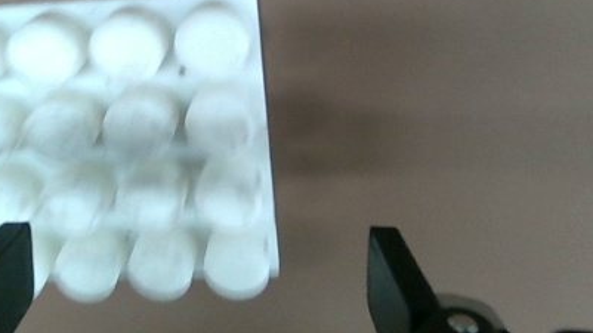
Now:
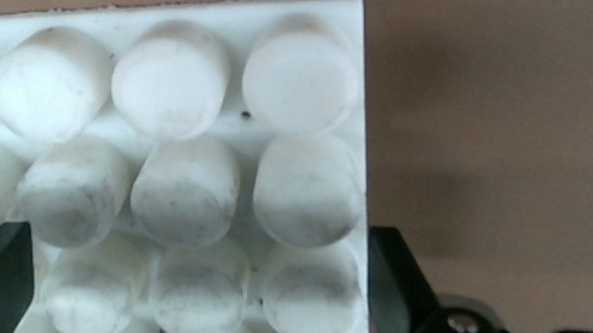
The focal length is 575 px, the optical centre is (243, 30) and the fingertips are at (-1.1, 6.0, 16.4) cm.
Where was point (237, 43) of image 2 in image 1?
[172, 19]
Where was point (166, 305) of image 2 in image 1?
[128, 207]
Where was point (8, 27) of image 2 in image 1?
[18, 11]
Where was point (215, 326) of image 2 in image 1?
[162, 216]
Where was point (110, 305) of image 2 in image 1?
[89, 207]
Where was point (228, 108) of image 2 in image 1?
[168, 63]
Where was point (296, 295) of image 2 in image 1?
[216, 195]
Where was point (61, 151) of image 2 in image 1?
[53, 97]
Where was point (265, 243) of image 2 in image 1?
[196, 159]
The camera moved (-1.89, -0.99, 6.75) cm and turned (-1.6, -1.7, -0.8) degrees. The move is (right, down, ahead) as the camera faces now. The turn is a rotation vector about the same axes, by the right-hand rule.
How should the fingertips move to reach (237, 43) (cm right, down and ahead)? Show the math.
Match in image 1: (172, 19)
Lens distortion: small
Corrected for the turn = (172, 19) rotated by (1.6, 1.7, 0.8) degrees = (189, 2)
Shift in x = 189 - 237 = -48 px
Pixels from centre = 189 - 243 = -54 px
Depth = (focal length * move right - pixels from centre * move ahead) / shift = (575 * (-1.89) - (-54) * 6.75) / (-48) = (-1086.75 - (-364.5)) / (-48) = -722.25 / (-48) = 15.0 cm
Right of the camera = (x - centre x) * depth / focal length = (237 - 243) * 15.0 / 575 = -0.2 cm
Down from the camera = (y - centre y) * depth / focal length = (43 - 30) * 15.0 / 575 = 0.3 cm
Offset = (right, down, depth) - fingertips = (-0.2, 0.3, 15.0) - (-1.1, 6.0, 16.4) = (0.9, -5.7, -1.4) cm
Between the fingers? no
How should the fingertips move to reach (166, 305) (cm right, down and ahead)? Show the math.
Match in image 1: (128, 207)
Lens distortion: small
Corrected for the turn = (128, 207) rotated by (1.6, 1.7, 0.8) degrees = (144, 187)
Shift in y = 187 - 305 = -118 px
Pixels from centre = 187 - 30 = 157 px
Depth = (focal length * move down - pixels from centre * move ahead) / shift = (575 * (-0.99) - 157 * 6.75) / (-118) = (-569.25 - 1059.75) / (-118) = -1629 / (-118) = 13.8 cm
Right of the camera = (x - centre x) * depth / focal length = (166 - 243) * 13.8 / 575 = -1.8 cm
Down from the camera = (y - centre y) * depth / focal length = (305 - 30) * 13.8 / 575 = 6.6 cm
Offset = (right, down, depth) - fingertips = (-1.8, 6.6, 13.8) - (-1.1, 6.0, 16.4) = (-0.7, 0.6, -2.6) cm
Between the fingers? maybe
